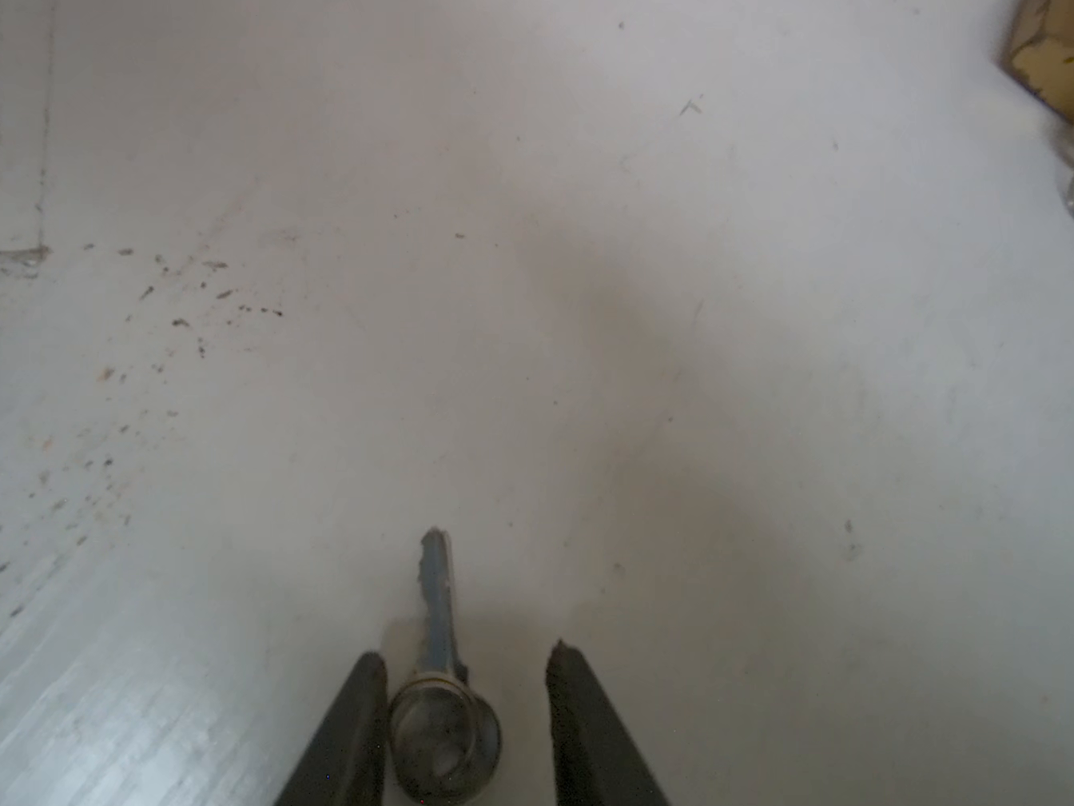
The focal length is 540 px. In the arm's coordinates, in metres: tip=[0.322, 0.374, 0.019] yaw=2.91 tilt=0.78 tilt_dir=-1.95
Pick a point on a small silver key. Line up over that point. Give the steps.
Small silver key: pixel (441, 708)
Going straight down, the gripper lands at: (460, 677)
Gap right in the image: about -0.003 m
Gap up in the image: about -0.005 m
Image right, in the arm's axes = (cos(yaw), sin(yaw)) = (cos(2.91), sin(2.91)) = (-0.973, 0.230)
Image up, in the arm's axes = (-sin(yaw), cos(yaw)) = (-0.230, -0.973)
Move = gap right * image right + gap up * image up = -0.003 * (-0.973, 0.230) + (-0.005) * (-0.230, -0.973) = (0.004, 0.004) m
New position = tip + move = (0.322, 0.374) + (0.004, 0.004) = (0.326, 0.378) m
Length of the move = sqrt(0.004^2 + 0.004^2) = 0.006 m
Lined up before the move (within 0.02 m)? 0.006 < 0.02, so yes
